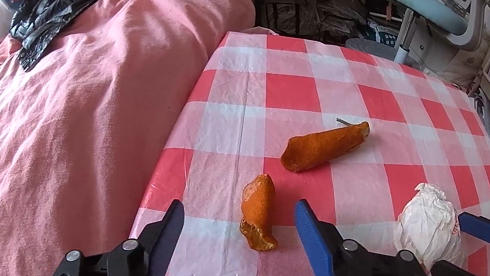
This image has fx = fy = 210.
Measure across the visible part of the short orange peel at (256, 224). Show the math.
Actual span: about 4.8 cm
Edge pixels: (255, 177), (258, 251)
Span in pixels = sqrt((258 - 255)^2 + (251 - 177)^2) = 74 px
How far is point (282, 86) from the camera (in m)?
0.21
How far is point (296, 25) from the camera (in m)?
1.05
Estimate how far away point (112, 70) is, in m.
0.17
